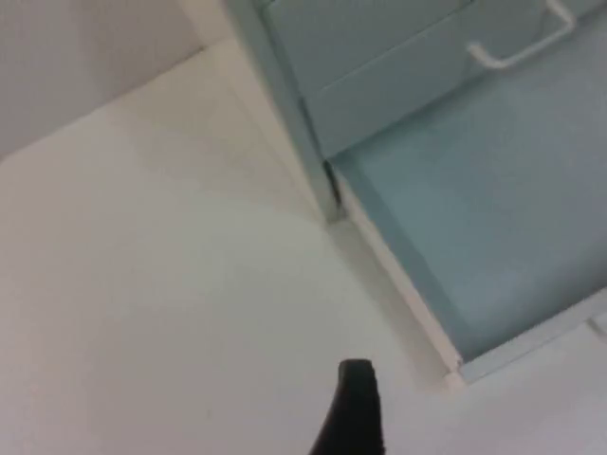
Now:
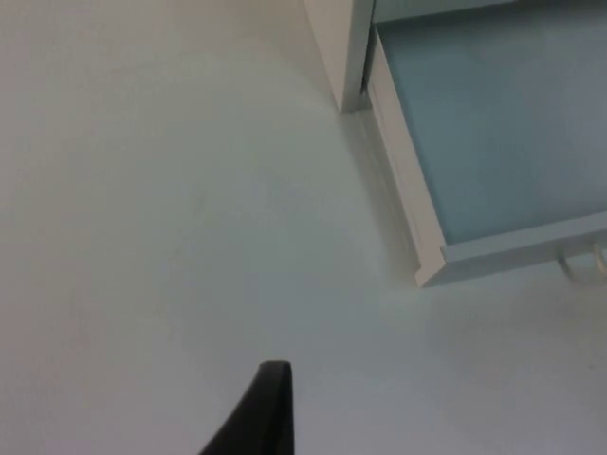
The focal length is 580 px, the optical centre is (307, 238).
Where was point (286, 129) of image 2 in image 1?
[280, 256]
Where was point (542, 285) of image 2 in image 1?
[573, 353]
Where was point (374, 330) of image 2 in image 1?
[419, 448]
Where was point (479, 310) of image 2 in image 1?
[518, 397]
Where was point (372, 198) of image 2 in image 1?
[380, 305]
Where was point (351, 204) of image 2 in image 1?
[361, 317]
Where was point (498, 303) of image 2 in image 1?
[535, 385]
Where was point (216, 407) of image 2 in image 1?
out of view
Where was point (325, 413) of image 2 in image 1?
out of view
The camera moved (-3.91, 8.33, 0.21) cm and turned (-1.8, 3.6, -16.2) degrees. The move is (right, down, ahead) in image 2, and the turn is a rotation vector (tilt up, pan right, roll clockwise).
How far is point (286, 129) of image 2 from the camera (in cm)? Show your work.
In image 1: (280, 256)
Lens distortion: small
With the camera's turn undone = (280, 256) rotated by (1.8, -3.6, 16.2) degrees = (242, 225)
Parallax in y = 225 - 129 = 96 px
Pixels from centre = 225 - 238 = -13 px
Depth = (focal length * move down - pixels from centre * move ahead) / parallax = (580 * 8.33 - (-13) * 0.21) / 96 = (4831.4 - (-2.73)) / 96 = 4834.13 / 96 = 50.4 cm
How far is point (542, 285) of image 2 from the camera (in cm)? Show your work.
In image 1: (573, 353)
Lens distortion: small
With the camera's turn undone = (573, 353) rotated by (1.8, -3.6, 16.2) degrees = (490, 394)
Parallax in y = 394 - 285 = 109 px
Pixels from centre = 394 - 238 = 156 px
Depth = (focal length * move down - pixels from centre * move ahead) / parallax = (580 * 8.33 - 156 * 0.21) / 109 = (4831.4 - 32.76) / 109 = 4798.64 / 109 = 44.0 cm
